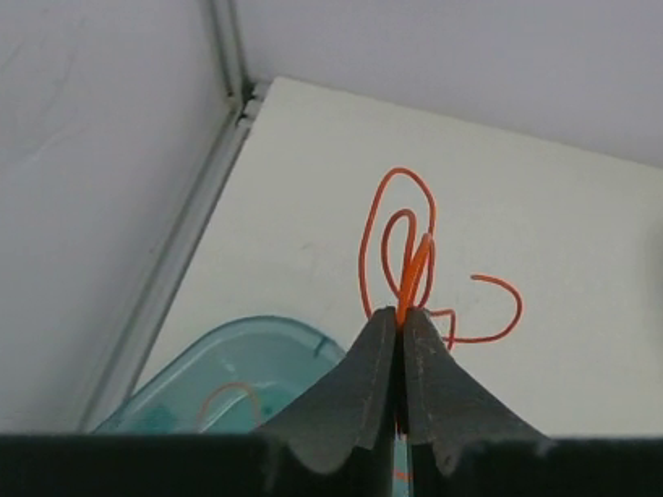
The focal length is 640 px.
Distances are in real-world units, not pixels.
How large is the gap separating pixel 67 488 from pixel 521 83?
2.299 feet

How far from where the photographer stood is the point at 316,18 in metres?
0.686

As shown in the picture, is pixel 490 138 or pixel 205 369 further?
pixel 490 138

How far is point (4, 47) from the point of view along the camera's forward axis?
432mm

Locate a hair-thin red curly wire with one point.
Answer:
[414, 259]

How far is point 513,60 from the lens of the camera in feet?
2.129

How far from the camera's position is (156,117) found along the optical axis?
2.146 ft

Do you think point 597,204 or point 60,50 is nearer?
point 60,50

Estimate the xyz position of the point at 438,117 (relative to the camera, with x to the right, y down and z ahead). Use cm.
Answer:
(12.3, -15.6, 75.1)

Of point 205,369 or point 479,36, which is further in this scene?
point 479,36

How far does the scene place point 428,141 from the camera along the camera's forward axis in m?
0.733

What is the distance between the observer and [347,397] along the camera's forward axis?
90mm

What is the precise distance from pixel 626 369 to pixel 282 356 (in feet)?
1.087

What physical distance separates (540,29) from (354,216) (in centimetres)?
26.9

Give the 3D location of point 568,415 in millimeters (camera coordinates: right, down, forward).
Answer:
(217, 157, 569)

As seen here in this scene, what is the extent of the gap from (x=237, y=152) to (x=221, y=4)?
16.1 cm

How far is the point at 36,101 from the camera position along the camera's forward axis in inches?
18.68

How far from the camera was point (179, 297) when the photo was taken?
0.645 meters
